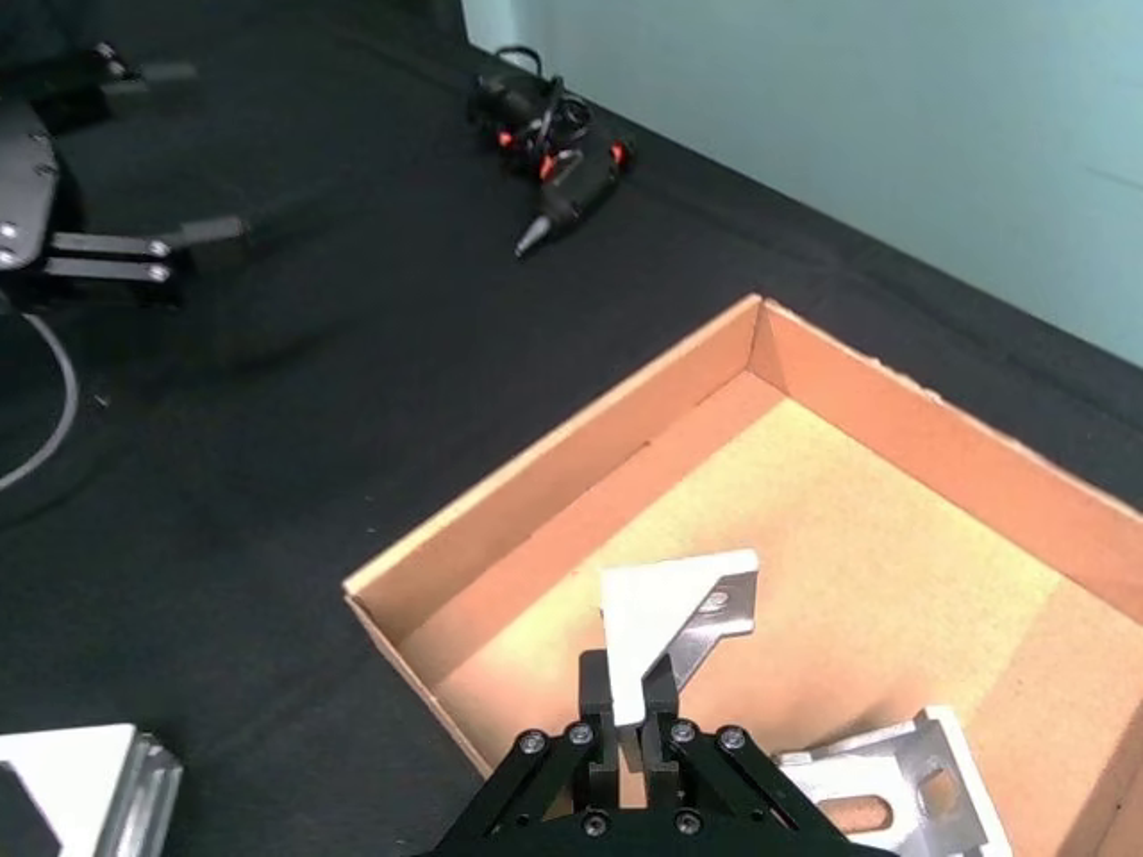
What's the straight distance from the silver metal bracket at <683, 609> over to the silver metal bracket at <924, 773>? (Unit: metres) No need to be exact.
0.11
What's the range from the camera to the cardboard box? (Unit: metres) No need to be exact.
0.26
